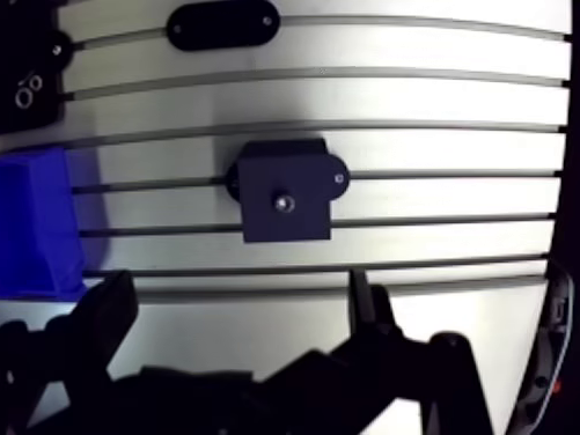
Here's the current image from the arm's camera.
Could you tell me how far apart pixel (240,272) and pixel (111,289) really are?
Around 32.5cm
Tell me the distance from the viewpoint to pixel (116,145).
Around 42.2cm
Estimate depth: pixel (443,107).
Around 40.2cm
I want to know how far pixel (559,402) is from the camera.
Around 179.3cm
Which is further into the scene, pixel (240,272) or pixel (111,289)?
Pixel (240,272)
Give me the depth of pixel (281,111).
Around 40.8cm
